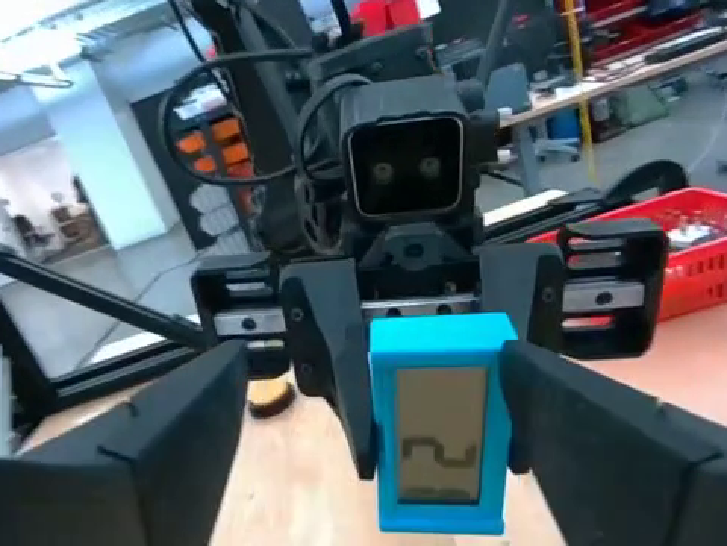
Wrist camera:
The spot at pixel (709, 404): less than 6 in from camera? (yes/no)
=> no
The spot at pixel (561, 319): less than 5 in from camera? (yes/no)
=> no
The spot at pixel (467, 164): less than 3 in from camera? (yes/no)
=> no
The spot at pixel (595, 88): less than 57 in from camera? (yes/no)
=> no
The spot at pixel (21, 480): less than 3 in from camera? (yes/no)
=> yes
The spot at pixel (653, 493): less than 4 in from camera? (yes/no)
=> yes
